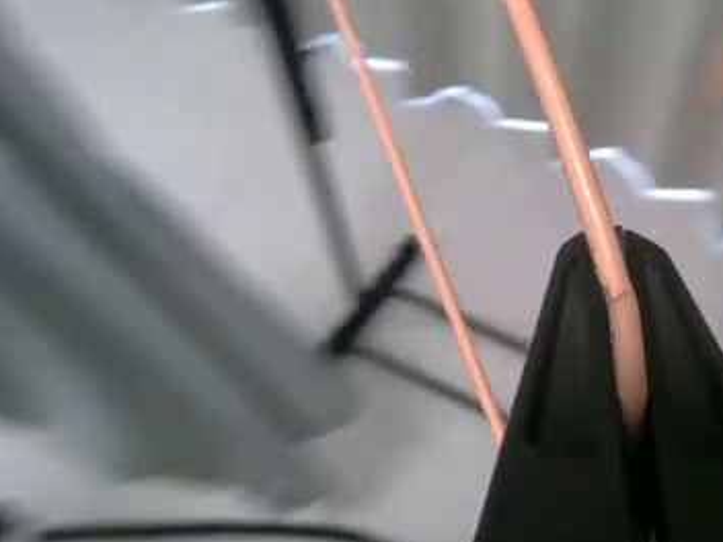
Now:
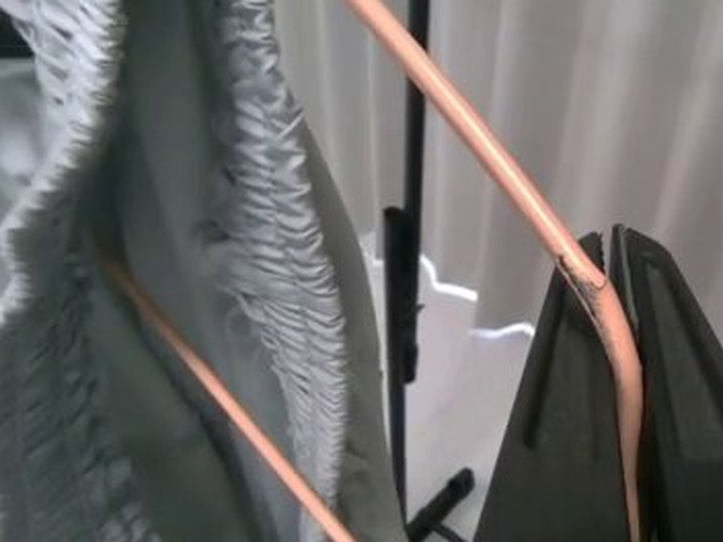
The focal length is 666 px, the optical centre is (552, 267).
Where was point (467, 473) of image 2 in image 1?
[412, 238]
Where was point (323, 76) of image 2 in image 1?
out of view
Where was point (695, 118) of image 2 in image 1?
out of view
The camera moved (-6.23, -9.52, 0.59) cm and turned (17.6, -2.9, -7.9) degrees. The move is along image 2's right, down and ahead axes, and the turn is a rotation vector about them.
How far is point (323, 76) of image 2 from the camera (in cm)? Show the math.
In image 1: out of view, so can't triangulate
Estimated depth ≈ 166.9 cm
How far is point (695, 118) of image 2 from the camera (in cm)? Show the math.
In image 1: out of view, so can't triangulate
Estimated depth ≈ 118.2 cm
